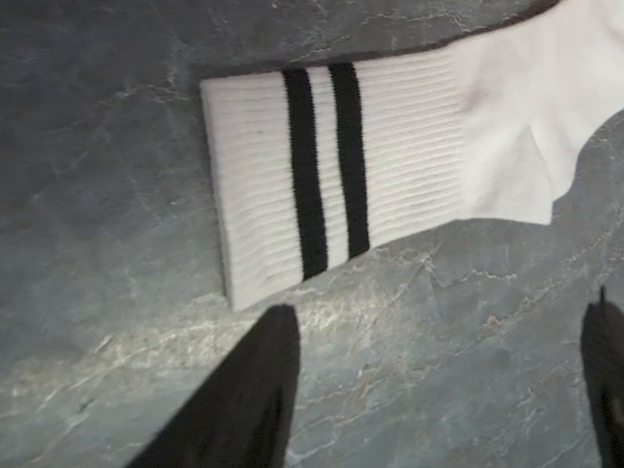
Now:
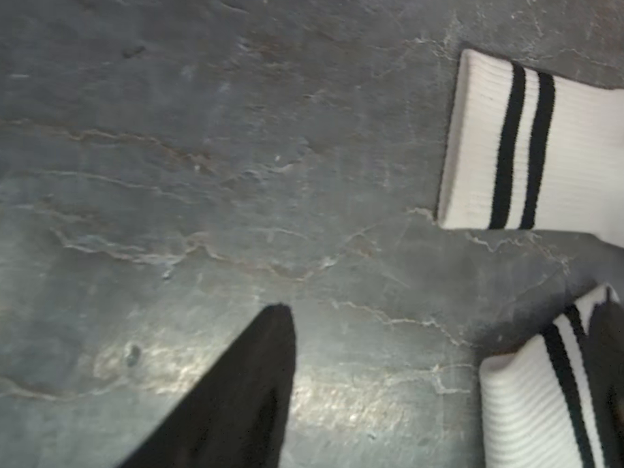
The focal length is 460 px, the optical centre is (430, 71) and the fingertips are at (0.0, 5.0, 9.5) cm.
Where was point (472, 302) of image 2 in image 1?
[311, 357]
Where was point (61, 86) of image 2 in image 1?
out of view
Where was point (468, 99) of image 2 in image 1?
[222, 147]
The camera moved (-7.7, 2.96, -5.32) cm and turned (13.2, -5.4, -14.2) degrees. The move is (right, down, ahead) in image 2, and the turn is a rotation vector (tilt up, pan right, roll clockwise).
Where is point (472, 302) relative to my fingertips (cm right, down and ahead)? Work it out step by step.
In image 1: (311, 357)
Lens distortion: small
Corrected for the turn = (311, 357) rotated by (-13.2, 5.4, 14.2) degrees = (248, 476)
Disparity in x = 248 - 472 = -224 px
Pixels from centre = 248 - 430 = -182 px
Depth = (focal length * move right - pixels from centre * move ahead) / disparity = (460 * (-7.7) - (-182) * (-5.32)) / (-224) = (-3542 - 968.24) / (-224) = -4510.24 / (-224) = 20.1 cm
Right of the camera: about 1.8 cm
Down from the camera: about 9.5 cm
Offset = (right, down, depth) - fingertips = (1.8, 9.5, 20.1) - (0.0, 5.0, 9.5) = (1.8, 4.5, 10.6) cm
Between the fingers? no
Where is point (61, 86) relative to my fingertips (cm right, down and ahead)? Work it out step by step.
In image 1: out of view, so can't triangulate
Estimated depth: about 13.8 cm
Right of the camera = (x - centre x) * depth / focal length = (61 - 430) * 13.8 / 460 = -11.1 cm
Down from the camera = (y - centre y) * depth / focal length = (86 - 71) * 13.8 / 460 = 0.5 cm
Offset = (right, down, depth) - fingertips = (-11.1, 0.5, 13.8) - (0.0, 5.0, 9.5) = (-11.1, -4.5, 4.3) cm
Between the fingers? no
